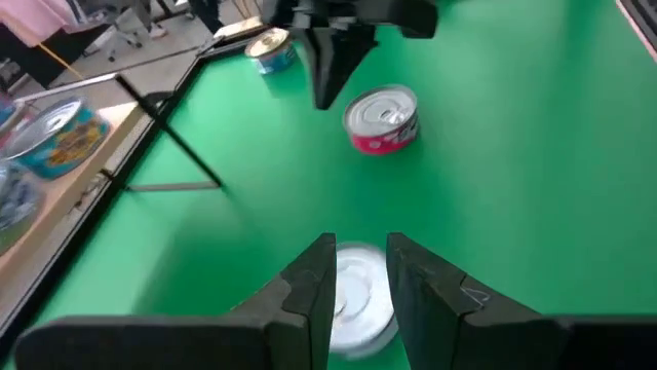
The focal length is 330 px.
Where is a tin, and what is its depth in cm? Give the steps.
Pixel: (382, 124)
Edge pixels: (348, 132), (416, 109)
Size in pixels = sqrt((416 - 348)^2 + (132 - 109)^2) = 72 px
Physical size: about 7.7 cm
Depth = focal length * physical size / size in pixels = 330 * 7.7 / 72 = 35.3 cm
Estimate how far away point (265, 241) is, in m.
0.366
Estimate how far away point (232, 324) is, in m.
0.034
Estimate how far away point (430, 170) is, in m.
0.344
